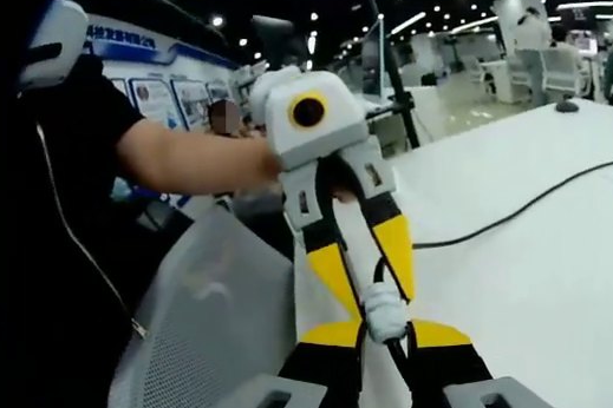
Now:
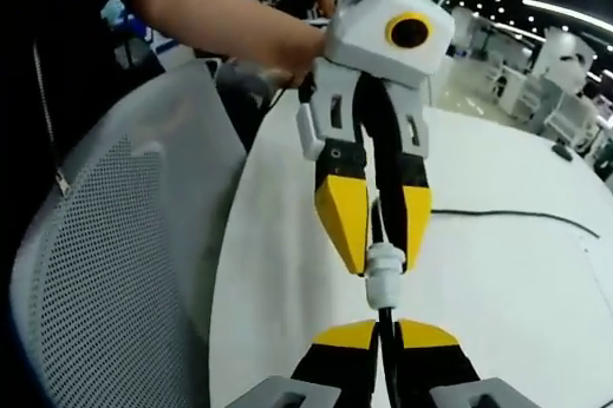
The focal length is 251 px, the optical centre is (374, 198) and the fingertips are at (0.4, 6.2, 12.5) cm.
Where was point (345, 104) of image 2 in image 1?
[308, 194]
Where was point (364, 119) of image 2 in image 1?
[340, 190]
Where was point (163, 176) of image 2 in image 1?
[228, 307]
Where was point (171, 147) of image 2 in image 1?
[229, 284]
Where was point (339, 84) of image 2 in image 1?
[301, 181]
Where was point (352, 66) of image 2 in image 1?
[303, 162]
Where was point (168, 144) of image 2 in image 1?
[225, 282]
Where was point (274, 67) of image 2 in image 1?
[273, 183]
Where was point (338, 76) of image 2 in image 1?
[299, 175]
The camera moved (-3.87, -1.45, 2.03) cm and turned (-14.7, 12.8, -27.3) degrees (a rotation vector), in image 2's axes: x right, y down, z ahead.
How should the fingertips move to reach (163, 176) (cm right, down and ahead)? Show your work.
In image 1: (228, 307)
Lens distortion: too large to triangulate
Depth: about 18.1 cm
Right of the camera: about -20.8 cm
Down from the camera: about -2.2 cm
From the fingertips = (right, down, depth) - fingertips = (-20.8, -2.2, 18.1) - (0.4, 6.2, 12.5) = (-21.2, -8.4, 5.6) cm
Is that point where the fingertips would close? no
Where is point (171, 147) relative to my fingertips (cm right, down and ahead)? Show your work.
In image 1: (229, 284)
Lens distortion: too large to triangulate
Depth: about 19.6 cm
Right of the camera: about -21.4 cm
Down from the camera: about -5.4 cm
From the fingertips = (right, down, depth) - fingertips = (-21.4, -5.4, 19.6) - (0.4, 6.2, 12.5) = (-21.8, -11.6, 7.1) cm
Is that point where the fingertips would close? no
